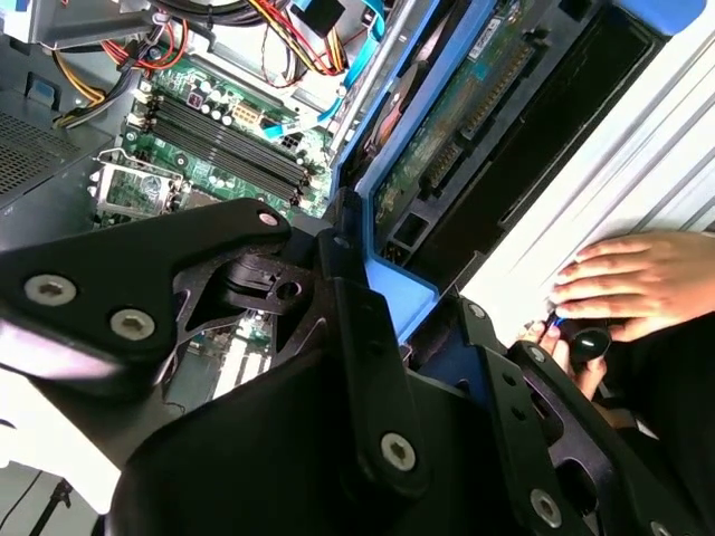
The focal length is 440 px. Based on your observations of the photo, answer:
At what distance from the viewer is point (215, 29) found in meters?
0.338

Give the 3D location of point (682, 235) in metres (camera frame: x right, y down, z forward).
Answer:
(0.314, -0.029, 0.420)

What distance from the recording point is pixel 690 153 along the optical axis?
0.391 metres

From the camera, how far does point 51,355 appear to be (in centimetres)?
6.1

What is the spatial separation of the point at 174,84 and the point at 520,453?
1.205 feet

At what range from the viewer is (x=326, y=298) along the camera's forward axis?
96mm

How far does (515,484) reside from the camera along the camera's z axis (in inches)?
2.78

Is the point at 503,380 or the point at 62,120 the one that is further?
the point at 62,120

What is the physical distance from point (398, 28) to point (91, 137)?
11.30 inches

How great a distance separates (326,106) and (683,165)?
325mm

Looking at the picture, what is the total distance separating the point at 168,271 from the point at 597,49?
112 millimetres

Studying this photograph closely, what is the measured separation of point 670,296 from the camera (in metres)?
0.403

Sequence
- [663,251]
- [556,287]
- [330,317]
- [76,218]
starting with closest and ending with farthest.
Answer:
[330,317] → [76,218] → [663,251] → [556,287]

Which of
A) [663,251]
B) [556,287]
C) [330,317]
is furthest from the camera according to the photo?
[556,287]

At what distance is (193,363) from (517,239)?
0.343m

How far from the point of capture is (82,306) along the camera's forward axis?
65 mm

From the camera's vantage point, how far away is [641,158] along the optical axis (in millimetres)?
394

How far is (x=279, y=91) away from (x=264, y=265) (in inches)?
11.15

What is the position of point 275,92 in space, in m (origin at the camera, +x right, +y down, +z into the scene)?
(-0.065, -0.141, 0.358)

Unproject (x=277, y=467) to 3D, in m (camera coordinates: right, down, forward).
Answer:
(-0.011, 0.029, 0.063)

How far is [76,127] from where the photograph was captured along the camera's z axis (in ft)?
1.198

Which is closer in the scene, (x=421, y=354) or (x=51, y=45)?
(x=421, y=354)

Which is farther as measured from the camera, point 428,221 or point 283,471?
point 428,221
